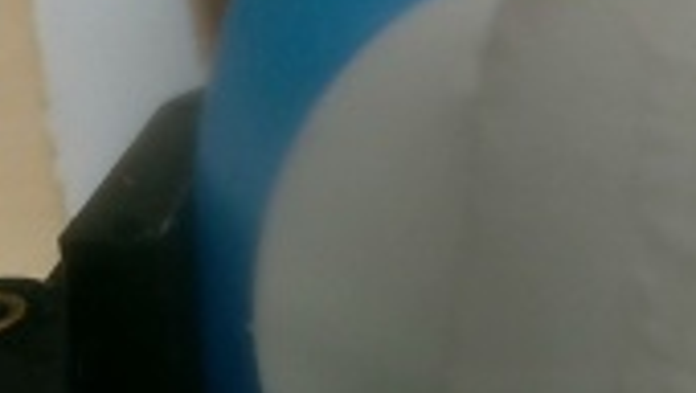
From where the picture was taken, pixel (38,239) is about 50cm away.
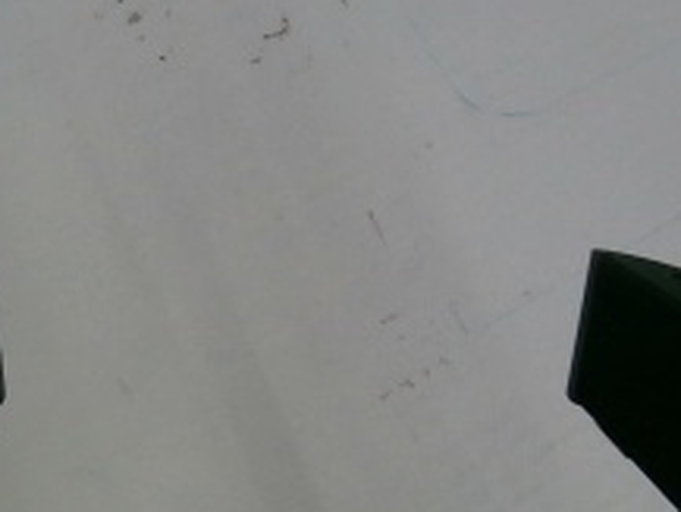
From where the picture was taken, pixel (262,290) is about 28cm away.
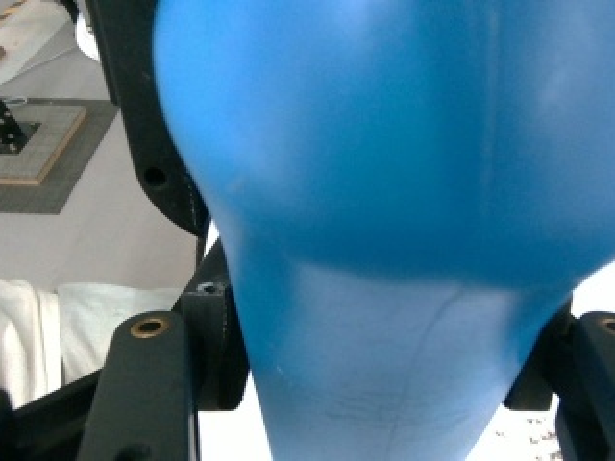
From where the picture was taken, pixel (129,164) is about 139cm away.
